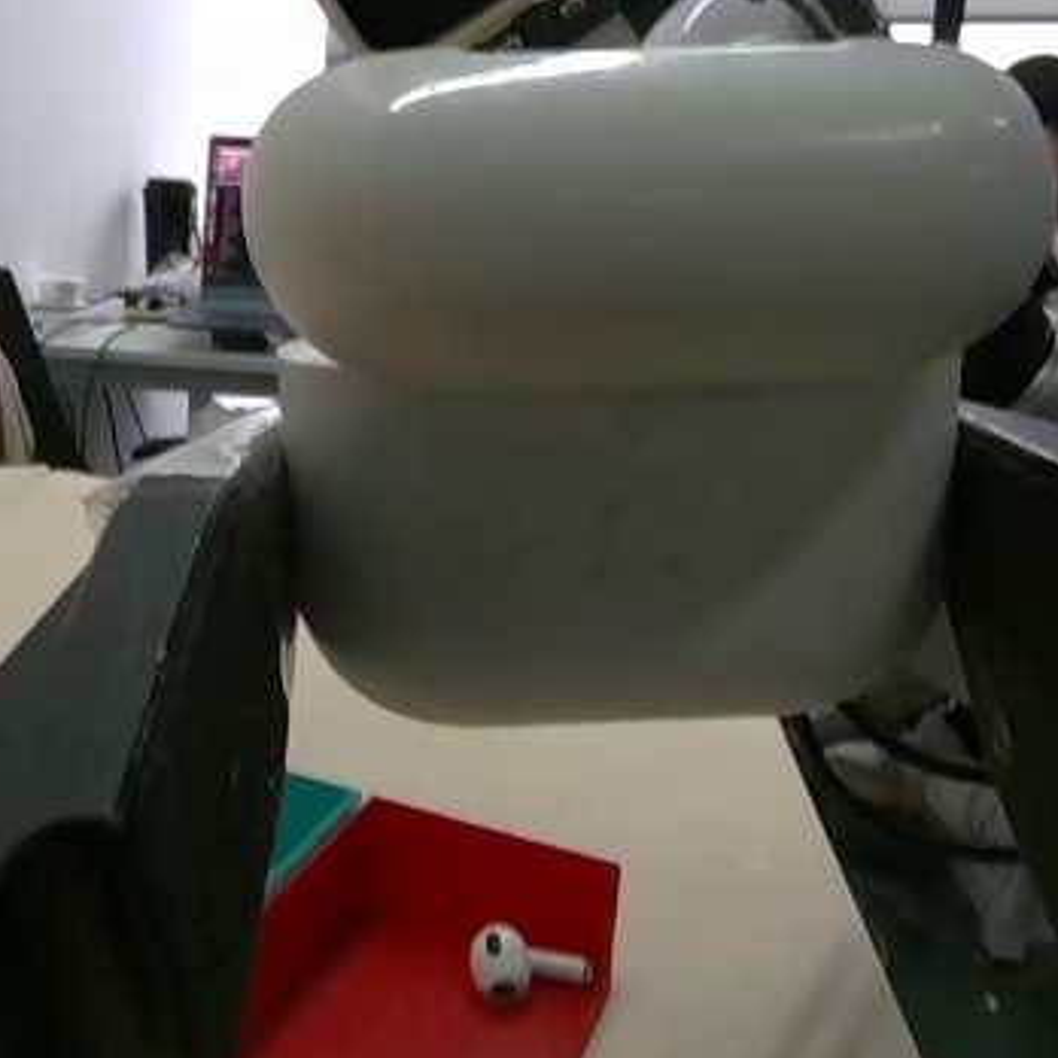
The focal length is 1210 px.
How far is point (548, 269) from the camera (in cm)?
7.6
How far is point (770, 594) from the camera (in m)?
0.089
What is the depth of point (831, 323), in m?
0.078
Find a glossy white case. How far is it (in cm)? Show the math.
Position in the image: (652, 418)
Edge pixels: (281, 391), (956, 377)
Size in pixels = √((956 − 281)² + (391 − 377)²) = 675 px
True size ≈ 5.2 cm
Depth = focal length × true size / size in pixels = 1210 × 5.2 / 675 = 9.3 cm
